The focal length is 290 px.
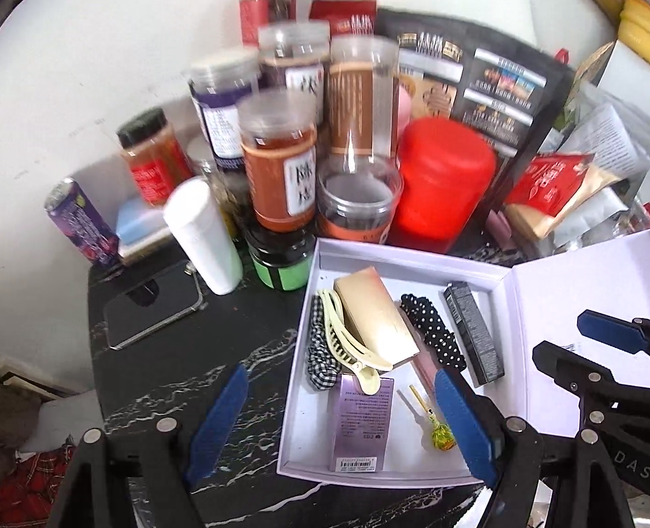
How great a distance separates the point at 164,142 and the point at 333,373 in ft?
0.975

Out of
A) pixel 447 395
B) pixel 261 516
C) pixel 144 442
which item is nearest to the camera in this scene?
pixel 144 442

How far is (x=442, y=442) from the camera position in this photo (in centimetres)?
21.2

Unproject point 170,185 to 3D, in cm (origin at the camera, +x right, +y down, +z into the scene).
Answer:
(-17.8, -9.3, 28.6)

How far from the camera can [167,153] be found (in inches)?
10.46

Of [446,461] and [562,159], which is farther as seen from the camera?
[562,159]

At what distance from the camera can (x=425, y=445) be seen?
22.5cm

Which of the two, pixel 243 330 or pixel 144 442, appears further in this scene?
pixel 243 330

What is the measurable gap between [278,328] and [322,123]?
0.689 ft

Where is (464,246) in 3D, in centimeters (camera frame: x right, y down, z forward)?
(19.0, -2.6, 35.8)

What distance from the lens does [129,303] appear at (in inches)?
11.92

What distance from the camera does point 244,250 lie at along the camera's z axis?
1.140ft

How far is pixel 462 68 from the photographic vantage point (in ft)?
0.781

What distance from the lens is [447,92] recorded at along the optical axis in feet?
0.870

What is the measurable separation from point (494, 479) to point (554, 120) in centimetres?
35.5

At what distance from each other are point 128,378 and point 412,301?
0.337 m

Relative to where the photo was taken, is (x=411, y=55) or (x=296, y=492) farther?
(x=411, y=55)

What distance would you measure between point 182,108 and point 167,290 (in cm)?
22.3

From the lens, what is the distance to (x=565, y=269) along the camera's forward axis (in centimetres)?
22.0

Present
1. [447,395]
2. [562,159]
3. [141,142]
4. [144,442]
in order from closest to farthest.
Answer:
[144,442]
[447,395]
[141,142]
[562,159]

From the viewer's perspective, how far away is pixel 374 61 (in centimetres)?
18.2

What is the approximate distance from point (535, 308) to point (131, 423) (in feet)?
1.492

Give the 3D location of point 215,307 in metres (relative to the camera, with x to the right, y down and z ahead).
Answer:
(-0.125, 0.048, 0.307)
